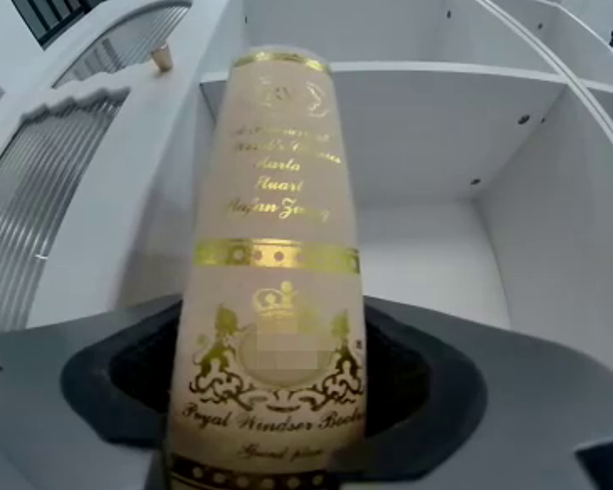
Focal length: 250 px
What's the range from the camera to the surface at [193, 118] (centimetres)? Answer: 17.1 cm.
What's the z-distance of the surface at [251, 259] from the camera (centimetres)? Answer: 7.0 cm.
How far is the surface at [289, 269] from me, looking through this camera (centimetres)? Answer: 7.0 cm.
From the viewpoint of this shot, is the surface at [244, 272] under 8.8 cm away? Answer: Yes.
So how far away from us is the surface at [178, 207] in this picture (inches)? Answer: 6.2 in.
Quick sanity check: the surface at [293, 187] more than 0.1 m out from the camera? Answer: No.
